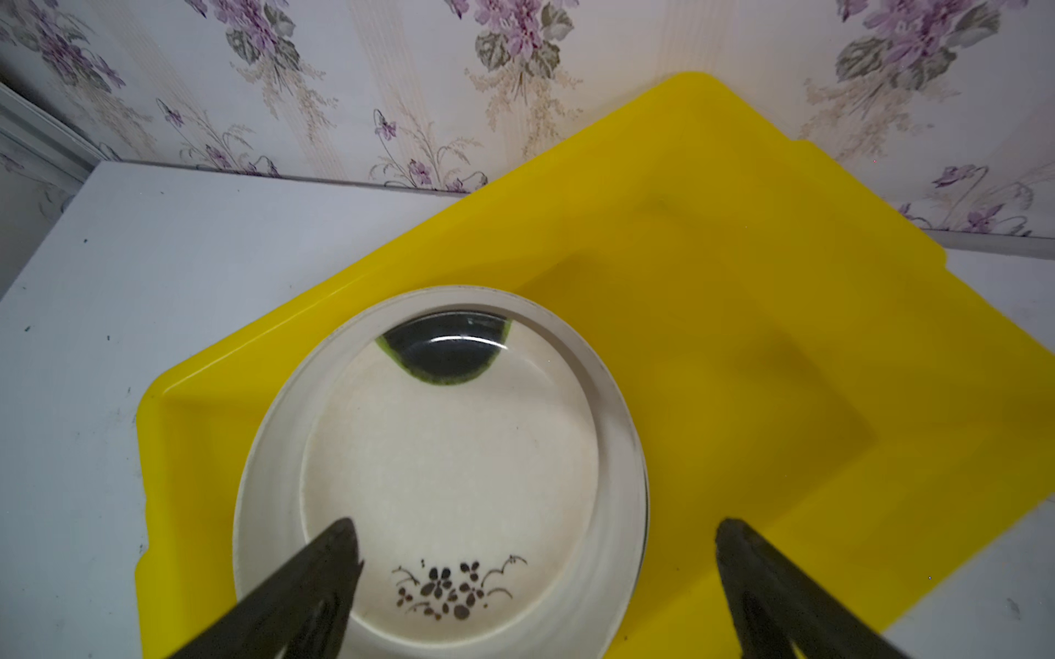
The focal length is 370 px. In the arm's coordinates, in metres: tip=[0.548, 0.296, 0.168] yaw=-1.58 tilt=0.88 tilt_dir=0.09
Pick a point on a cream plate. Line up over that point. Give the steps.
Cream plate: pixel (451, 468)
Spot straight below the gripper: (554, 518)
Offset right in the image ≈ -0.055 m
Offset up in the image ≈ 0.022 m
Image right, in the arm's axes = (cos(yaw), sin(yaw)) = (cos(-1.58), sin(-1.58)) = (-0.009, -1.000)
Image up, in the arm's axes = (-sin(yaw), cos(yaw)) = (1.000, -0.009)
Move = offset right × image right + offset up × image up = -0.055 × (-0.009, -1.000) + 0.022 × (1.000, -0.009) = (0.022, 0.055) m
New position = tip + move = (0.548, 0.296) + (0.022, 0.055) = (0.570, 0.351) m
Length of the move = √(0.022² + 0.055²) = 0.059 m
Lined up to begin with (within 0.02 m)? 0.059 ≥ 0.02, so no
